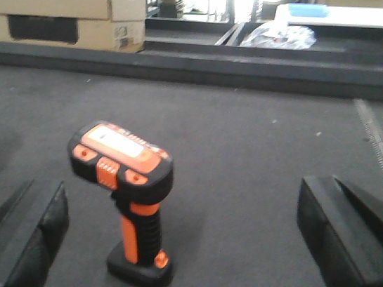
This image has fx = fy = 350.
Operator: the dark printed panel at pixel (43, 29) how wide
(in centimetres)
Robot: It measures about 7 centimetres.
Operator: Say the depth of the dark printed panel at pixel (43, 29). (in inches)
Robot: Somewhere near 43 inches.
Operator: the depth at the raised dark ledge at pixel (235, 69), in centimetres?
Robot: Looks like 93 centimetres.
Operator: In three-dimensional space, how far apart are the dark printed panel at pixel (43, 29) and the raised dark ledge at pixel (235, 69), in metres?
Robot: About 0.61 metres.
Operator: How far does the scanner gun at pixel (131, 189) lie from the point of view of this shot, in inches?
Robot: It's roughly 13 inches from the lens.
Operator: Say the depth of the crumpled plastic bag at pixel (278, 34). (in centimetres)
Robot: The camera is 156 centimetres from the crumpled plastic bag at pixel (278, 34).
